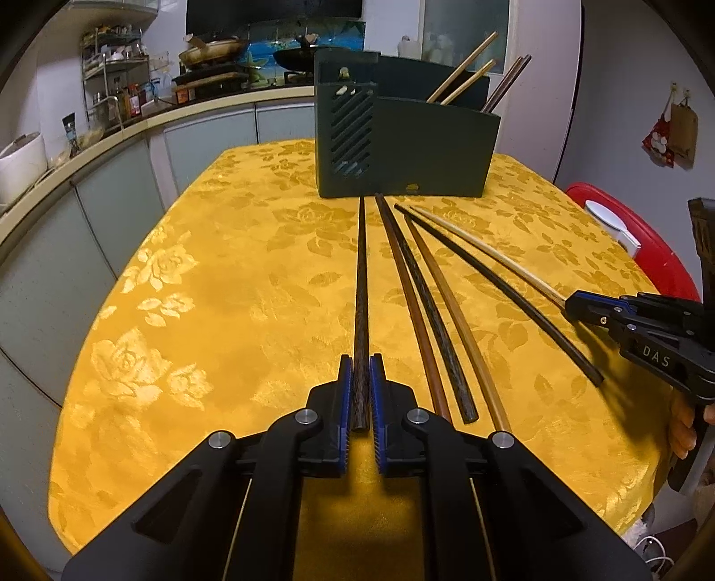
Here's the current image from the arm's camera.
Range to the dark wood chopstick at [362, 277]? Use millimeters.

195 mm.

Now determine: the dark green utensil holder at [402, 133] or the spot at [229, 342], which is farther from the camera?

The dark green utensil holder at [402, 133].

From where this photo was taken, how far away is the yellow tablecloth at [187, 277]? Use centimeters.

19.0 cm.

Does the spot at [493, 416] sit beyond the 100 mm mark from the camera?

Yes.

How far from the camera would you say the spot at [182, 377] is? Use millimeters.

131 mm.

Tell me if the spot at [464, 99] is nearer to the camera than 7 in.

No.

